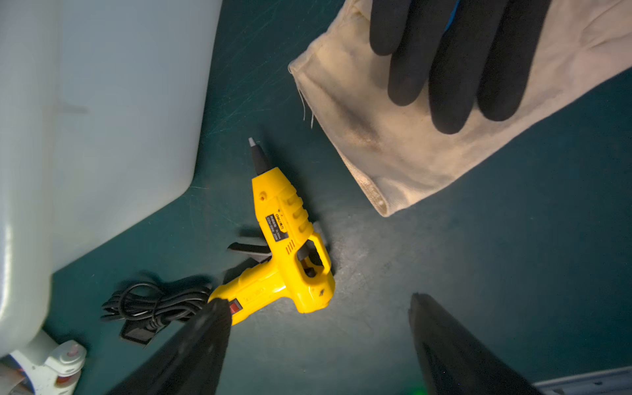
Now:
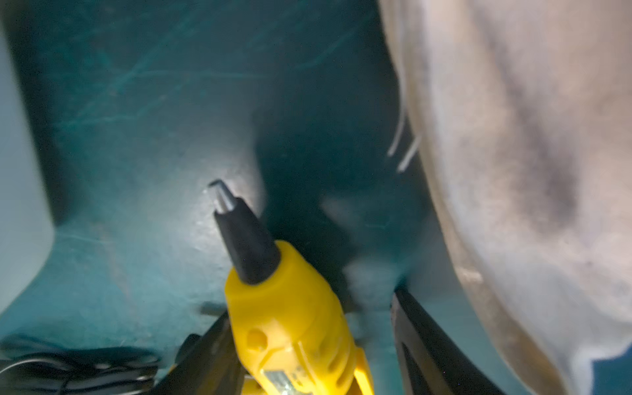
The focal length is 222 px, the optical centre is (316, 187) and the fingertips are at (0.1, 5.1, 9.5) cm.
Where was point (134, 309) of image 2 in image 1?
[208, 231]
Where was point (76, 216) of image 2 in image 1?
[199, 175]
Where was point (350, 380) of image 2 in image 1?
[307, 234]
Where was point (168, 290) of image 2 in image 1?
[227, 218]
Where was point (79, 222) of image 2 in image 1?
[199, 178]
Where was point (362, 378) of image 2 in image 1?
[317, 242]
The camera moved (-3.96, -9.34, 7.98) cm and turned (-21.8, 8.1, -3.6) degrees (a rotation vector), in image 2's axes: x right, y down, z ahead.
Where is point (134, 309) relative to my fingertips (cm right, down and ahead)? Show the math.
In image 1: (208, 231)
Lens distortion: small
With the camera's turn undone = (208, 231) rotated by (21.8, -8.1, 3.6) degrees = (165, 137)
Disparity in y = 137 - 309 = -172 px
Pixels from centre = 137 - 187 = -50 px
Depth = (focal length * move down - pixels from centre * move ahead) / disparity = (222 * (-9.34) - (-50) * 7.98) / (-172) = (-2073.48 - (-399)) / (-172) = -1674.48 / (-172) = 9.7 cm
Right of the camera ≈ -8.0 cm
Down from the camera ≈ 5.0 cm
From the fingertips = (right, down, depth) - fingertips = (-8.0, 5.0, 9.7) - (0.1, 5.1, 9.5) = (-8.1, -0.1, 0.2) cm
Is that point where the fingertips would close? no
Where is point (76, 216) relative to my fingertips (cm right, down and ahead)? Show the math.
In image 1: (199, 175)
Lens distortion: small
With the camera's turn undone = (199, 175) rotated by (21.8, -8.1, 3.6) degrees = (142, 67)
Disparity in y = 67 - 216 = -149 px
Pixels from centre = 67 - 187 = -120 px
Depth = (focal length * move down - pixels from centre * move ahead) / disparity = (222 * (-9.34) - (-120) * 7.98) / (-149) = (-2073.48 - (-957.6)) / (-149) = -1115.88 / (-149) = 7.5 cm
Right of the camera = (x - centre x) * depth / focal length = (76 - 316) * 7.5 / 222 = -8.1 cm
Down from the camera = (y - centre y) * depth / focal length = (216 - 187) * 7.5 / 222 = 1.0 cm
From the fingertips = (right, down, depth) - fingertips = (-8.1, 1.0, 7.5) - (0.1, 5.1, 9.5) = (-8.2, -4.1, -2.0) cm
Is that point where the fingertips would close? no
